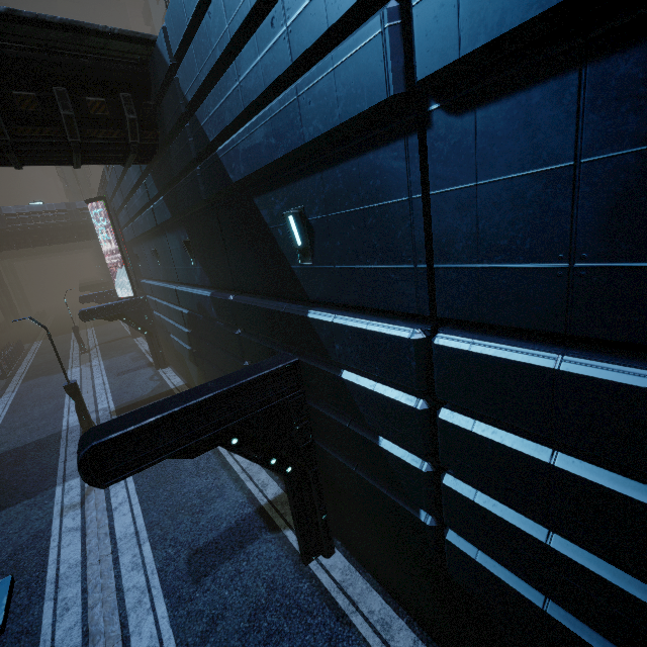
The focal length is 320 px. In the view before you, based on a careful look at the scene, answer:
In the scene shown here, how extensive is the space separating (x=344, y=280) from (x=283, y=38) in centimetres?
315

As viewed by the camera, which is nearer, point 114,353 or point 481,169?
point 481,169

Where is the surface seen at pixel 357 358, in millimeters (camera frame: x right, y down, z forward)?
(500, 515, 4773)

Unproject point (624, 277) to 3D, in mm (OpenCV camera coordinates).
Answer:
(2164, -331, 2328)

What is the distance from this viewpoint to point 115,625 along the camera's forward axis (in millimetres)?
6777

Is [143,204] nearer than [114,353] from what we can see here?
Yes

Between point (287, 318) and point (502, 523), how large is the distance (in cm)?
436

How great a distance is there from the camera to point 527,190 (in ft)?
8.69

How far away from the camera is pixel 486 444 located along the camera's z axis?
3.41m

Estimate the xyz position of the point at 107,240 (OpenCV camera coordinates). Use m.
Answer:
(-19.91, -7.69, 29.84)

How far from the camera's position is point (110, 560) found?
8266mm

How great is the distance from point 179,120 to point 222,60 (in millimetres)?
2880

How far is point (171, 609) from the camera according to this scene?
694 cm

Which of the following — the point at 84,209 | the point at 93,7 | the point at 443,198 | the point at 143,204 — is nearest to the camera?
the point at 443,198

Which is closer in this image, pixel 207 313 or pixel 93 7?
pixel 207 313

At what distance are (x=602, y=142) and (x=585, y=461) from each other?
252 centimetres

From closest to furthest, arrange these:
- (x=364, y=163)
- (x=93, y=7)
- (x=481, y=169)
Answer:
(x=481, y=169), (x=364, y=163), (x=93, y=7)

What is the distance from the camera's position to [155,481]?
1094cm

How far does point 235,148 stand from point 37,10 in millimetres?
74027

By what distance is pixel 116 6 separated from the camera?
5409 cm

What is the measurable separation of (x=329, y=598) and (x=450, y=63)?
28.9ft

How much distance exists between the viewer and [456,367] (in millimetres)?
3438

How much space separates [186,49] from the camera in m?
6.51
